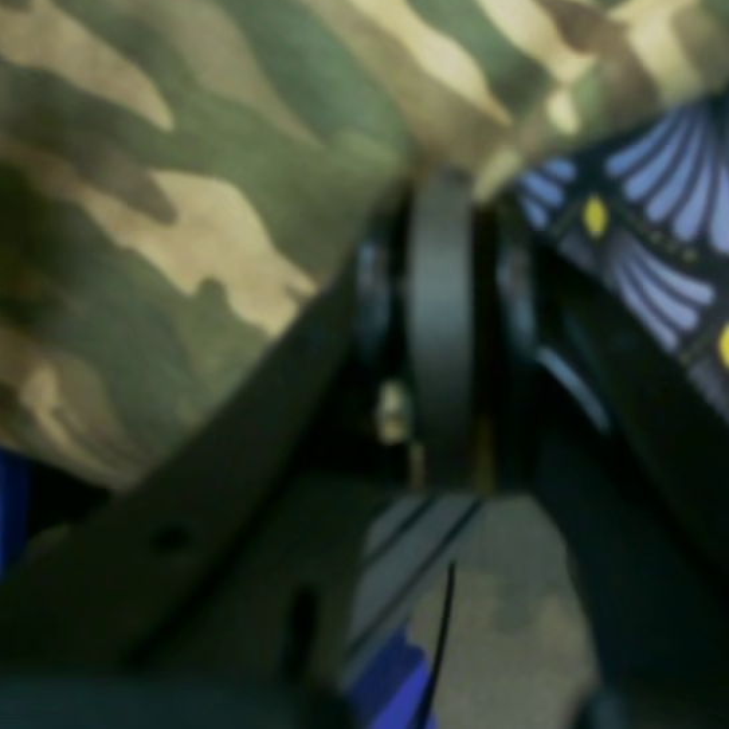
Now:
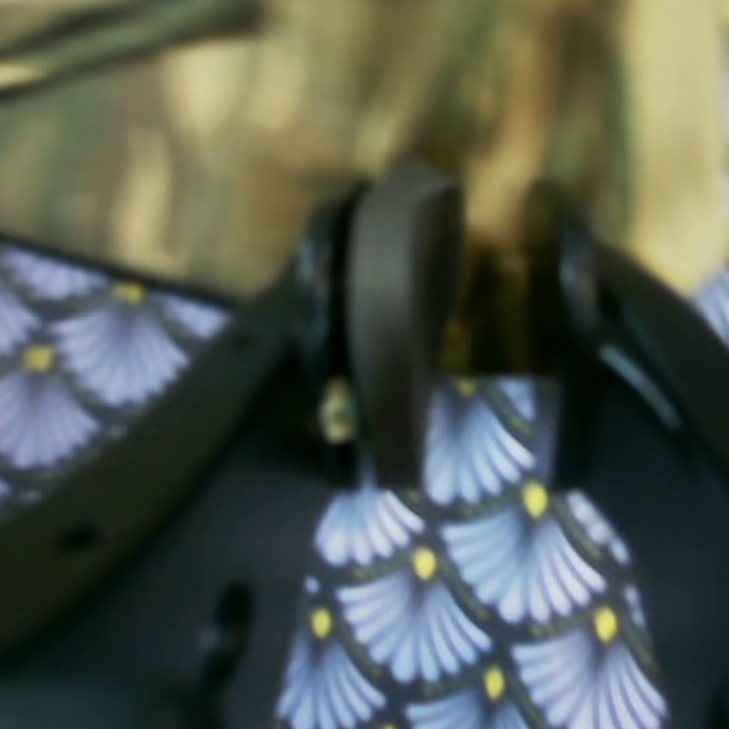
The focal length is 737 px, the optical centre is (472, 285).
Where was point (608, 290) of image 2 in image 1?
on the gripper
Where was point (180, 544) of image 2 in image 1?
on the gripper
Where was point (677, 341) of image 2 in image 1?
on the gripper
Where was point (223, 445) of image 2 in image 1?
on the gripper
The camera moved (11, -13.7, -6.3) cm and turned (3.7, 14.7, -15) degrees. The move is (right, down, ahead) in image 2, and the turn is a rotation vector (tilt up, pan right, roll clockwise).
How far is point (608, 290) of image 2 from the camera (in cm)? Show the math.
In image 1: it moves with the camera, so can't triangulate
Depth by eye ≈ 9.0 cm
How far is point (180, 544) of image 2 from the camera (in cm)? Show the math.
In image 1: it moves with the camera, so can't triangulate
Depth by eye ≈ 6.1 cm
